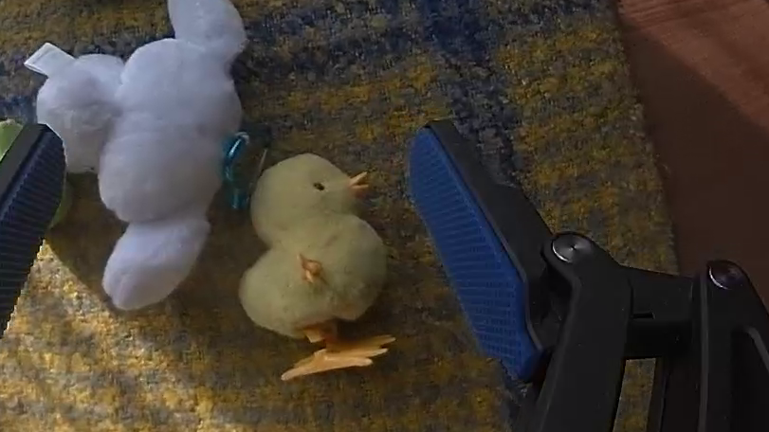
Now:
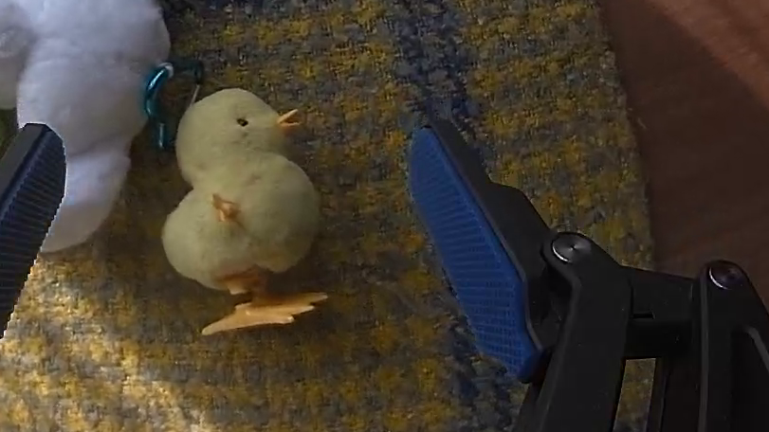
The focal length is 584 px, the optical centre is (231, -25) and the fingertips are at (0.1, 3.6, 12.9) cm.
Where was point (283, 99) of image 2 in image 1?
[347, 160]
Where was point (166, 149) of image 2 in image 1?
[239, 211]
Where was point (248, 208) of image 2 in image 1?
[329, 266]
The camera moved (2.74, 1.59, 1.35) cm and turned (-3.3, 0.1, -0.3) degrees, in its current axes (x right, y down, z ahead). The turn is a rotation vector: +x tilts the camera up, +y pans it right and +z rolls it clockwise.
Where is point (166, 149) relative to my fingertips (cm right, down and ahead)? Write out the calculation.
Match in image 1: (239, 211)
Lens distortion: small
With the camera's turn undone = (239, 211) rotated by (3.3, -0.1, 0.3) degrees = (237, 173)
Shift in x = 237 - 166 = 71 px
Pixels from centre = 237 - 231 = 6 px
Depth = (focal length * move right - pixels from centre * move ahead) / shift = (584 * 2.74 - 6 * 1.35) / 71 = (1600.16 - 8.1) / 71 = 1592.06 / 71 = 22.4 cm
Right of the camera: about -2.6 cm
Down from the camera: about 6.9 cm
From the fingertips = (right, down, depth) - fingertips = (-2.6, 6.9, 22.4) - (0.1, 3.6, 12.9) = (-2.7, 3.3, 9.5) cm
Would the fingertips close on that exact spot? no
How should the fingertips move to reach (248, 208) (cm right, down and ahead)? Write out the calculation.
Match in image 1: (329, 266)
Lens distortion: too large to triangulate
Estimated depth: about 18.1 cm
Right of the camera: about 0.6 cm
Down from the camera: about 7.7 cm
From the fingertips = (right, down, depth) - fingertips = (0.6, 7.7, 18.1) - (0.1, 3.6, 12.9) = (0.5, 4.1, 5.2) cm
Would the fingertips close on that exact spot? no
